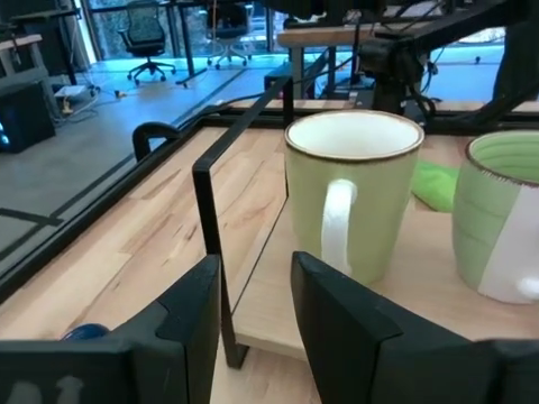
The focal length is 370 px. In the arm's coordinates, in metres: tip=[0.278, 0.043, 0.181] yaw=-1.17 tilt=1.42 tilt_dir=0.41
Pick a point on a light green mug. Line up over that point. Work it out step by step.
Light green mug: at (514, 200)
Where the gripper would land: below the picture
Error right in the picture: about 0.162 m
Error up in the picture: about 0.103 m
Picture right, in the arm's axes = (cos(yaw), sin(yaw)) = (cos(-1.17), sin(-1.17)) = (0.390, -0.921)
Picture up, in the arm's axes = (-sin(yaw), cos(yaw)) = (0.921, 0.390)
Move = error right * picture right + error up * picture up = 0.162 * (0.390, -0.921) + 0.103 * (0.921, 0.390) = (0.158, -0.109) m
New position = tip + move = (0.278, 0.043) + (0.158, -0.109) = (0.436, -0.066) m
Length of the move = sqrt(0.158^2 + (-0.109)^2) = 0.192 m
Lined up before moving (within 0.02 m)? 0.192 >= 0.02, so no
